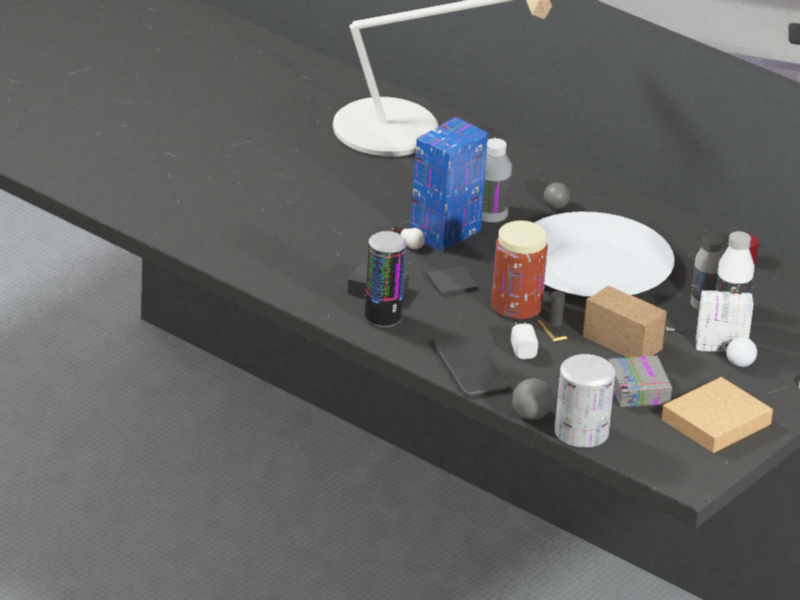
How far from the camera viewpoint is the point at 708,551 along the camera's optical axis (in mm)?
6127

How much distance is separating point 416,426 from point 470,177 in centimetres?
113.2

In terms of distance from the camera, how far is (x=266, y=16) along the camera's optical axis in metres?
6.27

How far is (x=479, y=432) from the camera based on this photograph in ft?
20.86

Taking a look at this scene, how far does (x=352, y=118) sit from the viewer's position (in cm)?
570.3

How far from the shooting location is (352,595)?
613.5 centimetres

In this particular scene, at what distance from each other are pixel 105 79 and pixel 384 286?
2.679ft

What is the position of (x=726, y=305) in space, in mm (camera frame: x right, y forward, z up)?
(463, 5194, -8)

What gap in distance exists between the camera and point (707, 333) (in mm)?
5220

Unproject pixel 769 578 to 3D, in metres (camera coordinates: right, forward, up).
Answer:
(0.612, 6.063, -0.461)

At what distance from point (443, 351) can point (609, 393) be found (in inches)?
12.03

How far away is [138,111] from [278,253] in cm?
45.9

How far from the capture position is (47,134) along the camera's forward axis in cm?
564.4

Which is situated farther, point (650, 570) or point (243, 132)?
point (650, 570)

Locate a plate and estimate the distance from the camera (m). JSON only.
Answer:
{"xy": [603, 254], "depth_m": 5.434}

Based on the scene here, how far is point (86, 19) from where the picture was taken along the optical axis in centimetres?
596.1

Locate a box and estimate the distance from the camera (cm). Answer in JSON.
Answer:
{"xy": [717, 414], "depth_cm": 505.6}

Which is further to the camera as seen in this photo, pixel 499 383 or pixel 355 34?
pixel 355 34

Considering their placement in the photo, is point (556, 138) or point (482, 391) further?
point (556, 138)
